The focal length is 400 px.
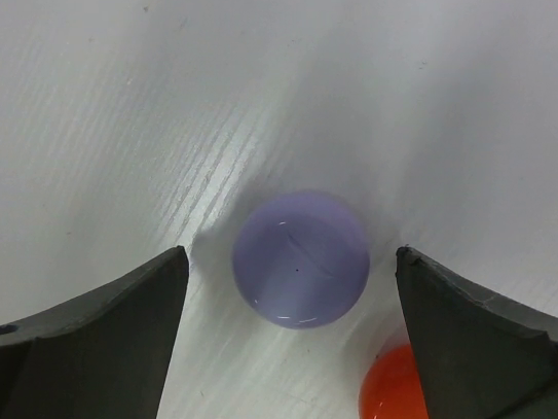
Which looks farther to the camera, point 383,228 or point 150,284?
point 383,228

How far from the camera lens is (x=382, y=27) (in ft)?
0.460

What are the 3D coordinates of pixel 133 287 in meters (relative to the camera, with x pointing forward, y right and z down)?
(0.104, -0.037, 0.020)

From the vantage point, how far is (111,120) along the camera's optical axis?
0.157 m

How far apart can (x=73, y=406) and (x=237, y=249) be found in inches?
2.98

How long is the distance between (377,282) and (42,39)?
0.158 m

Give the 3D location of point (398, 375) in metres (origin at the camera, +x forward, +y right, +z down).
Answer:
(0.143, 0.043, 0.060)

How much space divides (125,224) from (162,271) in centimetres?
4.7

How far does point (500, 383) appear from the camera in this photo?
2.93 inches

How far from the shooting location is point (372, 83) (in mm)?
143

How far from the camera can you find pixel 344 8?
14.1 centimetres

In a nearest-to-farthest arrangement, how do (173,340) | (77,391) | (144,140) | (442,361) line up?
(77,391) → (442,361) → (173,340) → (144,140)

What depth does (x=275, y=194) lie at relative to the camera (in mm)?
153

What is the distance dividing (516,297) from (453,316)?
69 millimetres

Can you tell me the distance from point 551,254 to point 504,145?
0.045 m

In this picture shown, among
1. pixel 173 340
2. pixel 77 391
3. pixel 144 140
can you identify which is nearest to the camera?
pixel 77 391

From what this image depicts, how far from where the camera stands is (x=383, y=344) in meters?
0.156

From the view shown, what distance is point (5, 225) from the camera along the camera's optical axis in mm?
168

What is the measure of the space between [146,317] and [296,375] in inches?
3.01

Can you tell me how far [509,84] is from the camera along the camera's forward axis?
0.137m

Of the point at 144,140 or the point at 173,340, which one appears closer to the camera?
the point at 173,340

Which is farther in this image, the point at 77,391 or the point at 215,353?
the point at 215,353

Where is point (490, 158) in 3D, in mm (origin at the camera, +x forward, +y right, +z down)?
(142, 77, -19)
